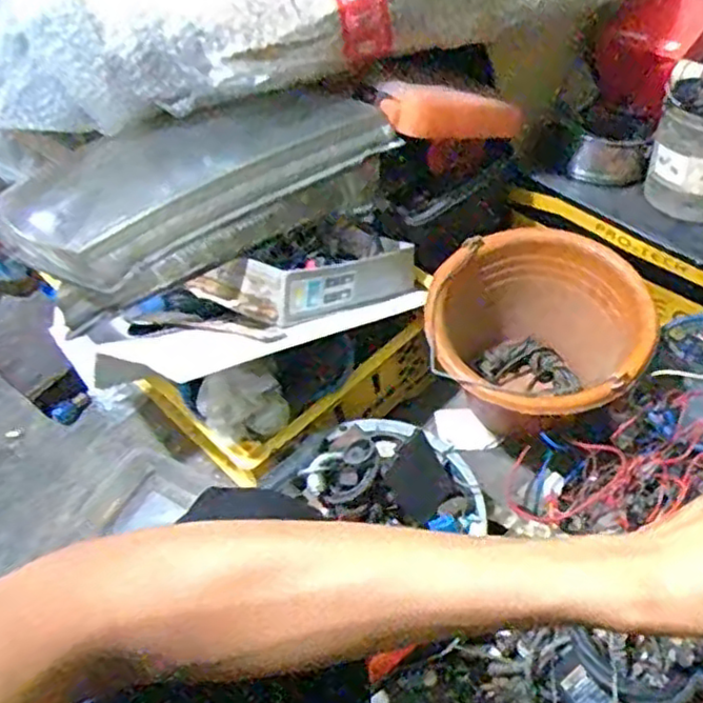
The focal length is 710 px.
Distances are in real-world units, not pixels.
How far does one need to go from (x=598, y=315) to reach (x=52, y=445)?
69.0 centimetres

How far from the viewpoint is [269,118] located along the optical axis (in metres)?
0.757

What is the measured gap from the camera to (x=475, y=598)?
11.35 inches

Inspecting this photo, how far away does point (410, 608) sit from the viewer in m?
0.290

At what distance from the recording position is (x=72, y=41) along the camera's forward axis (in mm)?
668

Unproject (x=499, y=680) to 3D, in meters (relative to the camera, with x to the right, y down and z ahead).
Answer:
(0.146, 0.325, 0.677)

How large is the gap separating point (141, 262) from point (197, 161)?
0.527 feet

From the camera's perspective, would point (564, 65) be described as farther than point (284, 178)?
Yes

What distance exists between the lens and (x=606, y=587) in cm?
28.3

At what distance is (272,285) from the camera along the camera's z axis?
0.727 metres

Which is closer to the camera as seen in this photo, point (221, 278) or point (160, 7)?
point (160, 7)

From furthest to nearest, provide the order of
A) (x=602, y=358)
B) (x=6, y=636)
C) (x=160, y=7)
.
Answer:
(x=602, y=358) > (x=160, y=7) > (x=6, y=636)

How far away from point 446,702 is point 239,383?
371 mm

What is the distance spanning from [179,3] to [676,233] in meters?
0.580

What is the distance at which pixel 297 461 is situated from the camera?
69.9 centimetres

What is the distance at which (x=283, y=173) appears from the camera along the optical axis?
0.699m

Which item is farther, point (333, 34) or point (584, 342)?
point (584, 342)

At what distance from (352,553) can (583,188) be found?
2.515 ft

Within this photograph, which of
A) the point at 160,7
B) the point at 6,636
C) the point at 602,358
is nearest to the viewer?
the point at 6,636

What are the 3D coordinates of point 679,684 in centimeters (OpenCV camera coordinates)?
(28.6, 29.2, 57.9)

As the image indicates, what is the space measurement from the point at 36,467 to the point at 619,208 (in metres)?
0.828

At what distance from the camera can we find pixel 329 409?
2.514 feet

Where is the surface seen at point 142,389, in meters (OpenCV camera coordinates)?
(-0.258, 0.050, 0.945)
